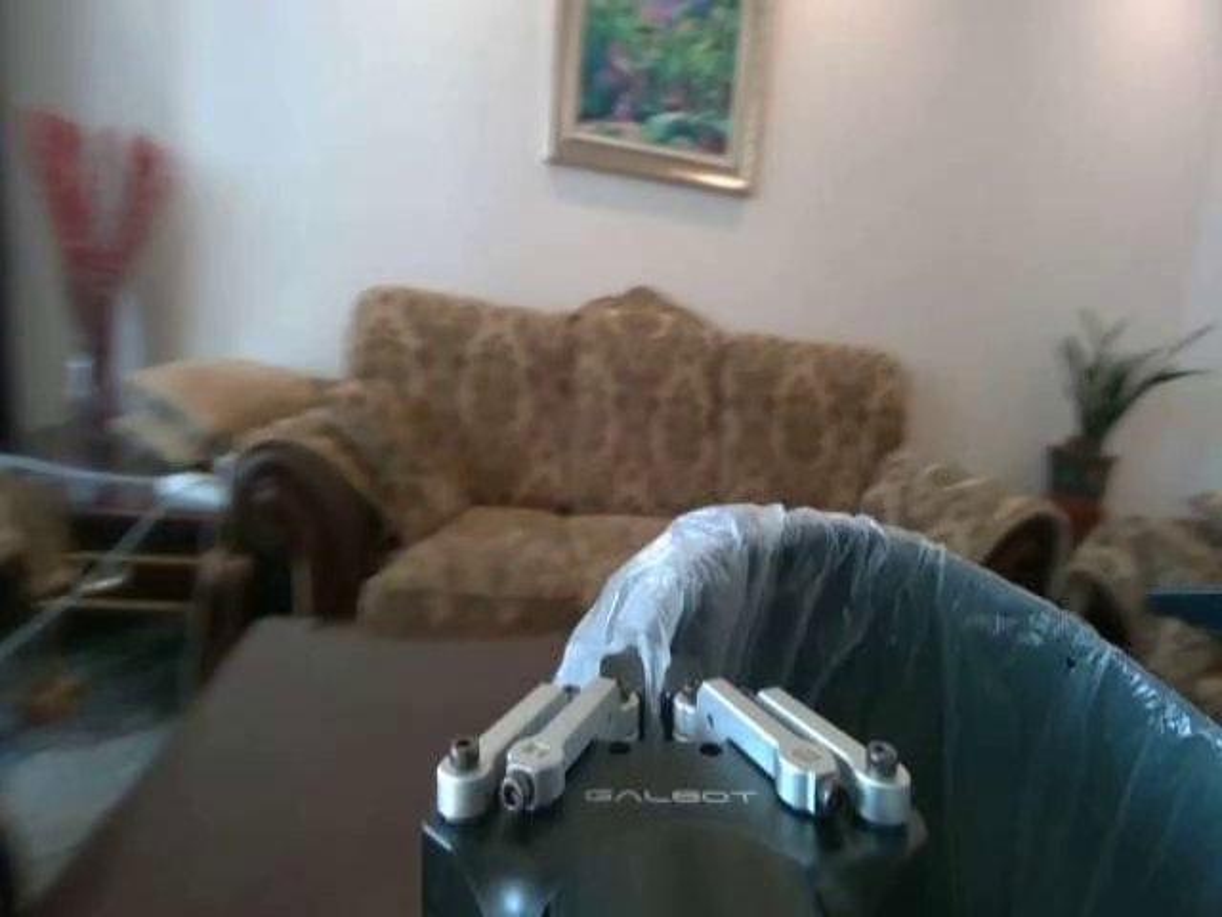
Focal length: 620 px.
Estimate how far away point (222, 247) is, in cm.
223.1
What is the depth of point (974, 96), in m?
2.610
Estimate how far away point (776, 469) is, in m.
2.263
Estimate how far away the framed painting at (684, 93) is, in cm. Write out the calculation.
Physical span ≈ 80.9 cm
Edges: (556, 86), (762, 98)
Span in pixels = √((762 - 556)² + (98 - 86)²) = 206 px
Distance = focal length × physical span / span in pixels = 620 × 80.9 / 206 = 243.5 cm
